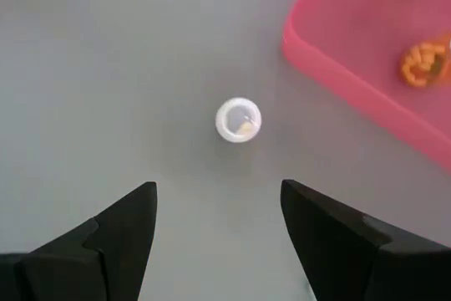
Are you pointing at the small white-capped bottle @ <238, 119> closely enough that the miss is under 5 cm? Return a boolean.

true

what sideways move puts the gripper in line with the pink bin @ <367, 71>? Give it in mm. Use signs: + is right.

+130

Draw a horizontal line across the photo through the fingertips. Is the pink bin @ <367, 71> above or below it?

above

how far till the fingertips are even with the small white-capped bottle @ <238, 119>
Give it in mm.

138

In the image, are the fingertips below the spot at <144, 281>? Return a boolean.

false

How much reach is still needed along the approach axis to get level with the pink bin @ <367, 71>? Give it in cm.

13.8

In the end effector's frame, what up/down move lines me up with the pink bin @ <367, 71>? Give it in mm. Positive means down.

-37

